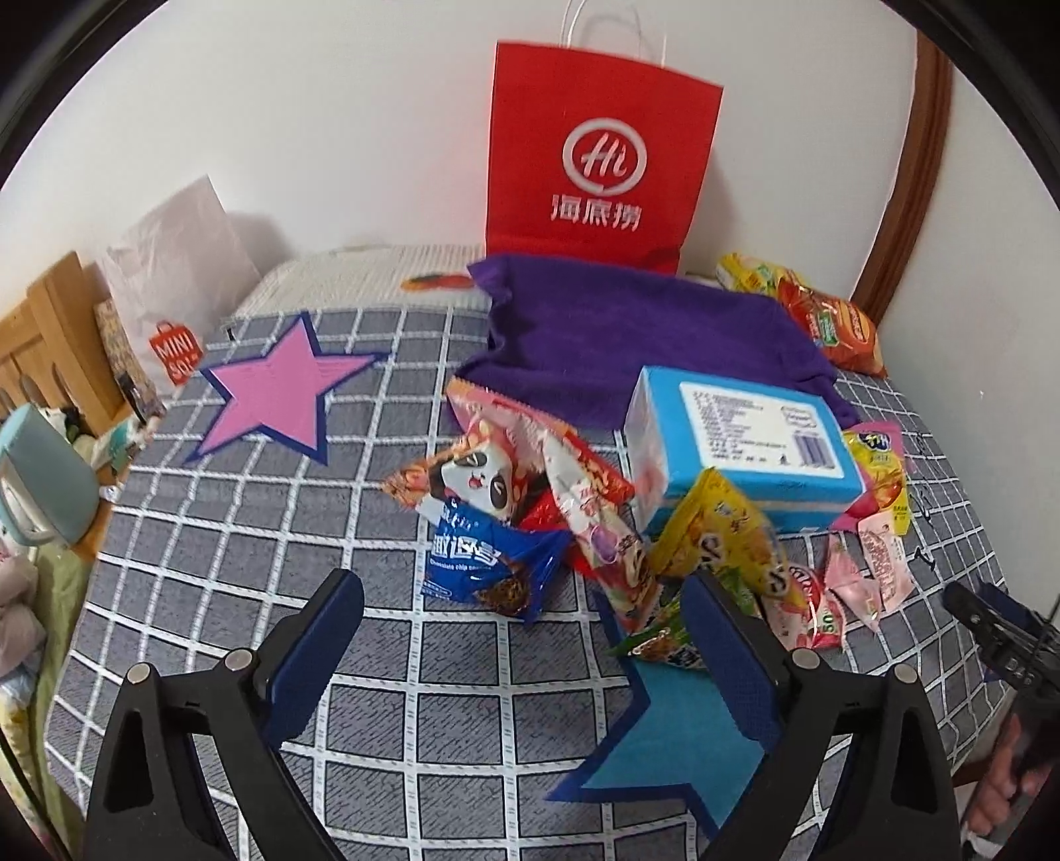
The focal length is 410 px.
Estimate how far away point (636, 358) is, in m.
0.336
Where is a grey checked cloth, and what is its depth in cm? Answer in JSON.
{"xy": [454, 716], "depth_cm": 15.2}
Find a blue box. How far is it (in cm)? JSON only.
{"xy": [774, 440], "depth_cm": 21.0}
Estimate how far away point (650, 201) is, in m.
0.348
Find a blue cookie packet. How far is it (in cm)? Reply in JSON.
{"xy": [480, 560], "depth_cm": 17.7}
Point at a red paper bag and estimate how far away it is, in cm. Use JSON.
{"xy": [597, 142], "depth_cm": 29.8}
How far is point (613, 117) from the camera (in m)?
0.275
